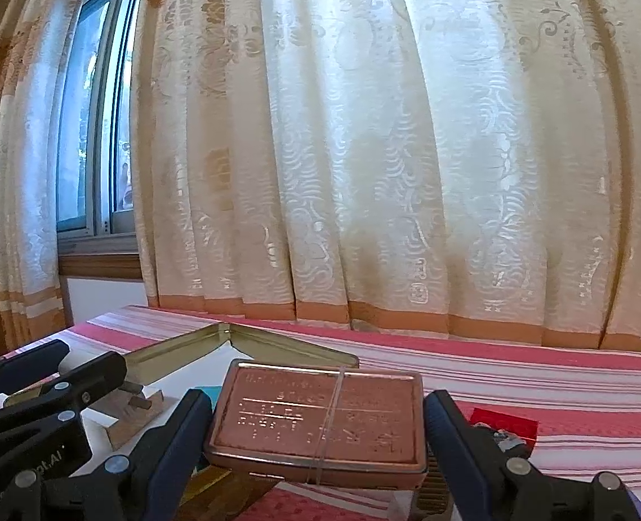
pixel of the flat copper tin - (x=319, y=418)
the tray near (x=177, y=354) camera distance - 14.1 inches
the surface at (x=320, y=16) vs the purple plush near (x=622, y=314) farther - not found
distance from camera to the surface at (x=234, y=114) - 20.3 inches
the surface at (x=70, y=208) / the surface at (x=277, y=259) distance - 34.8 inches
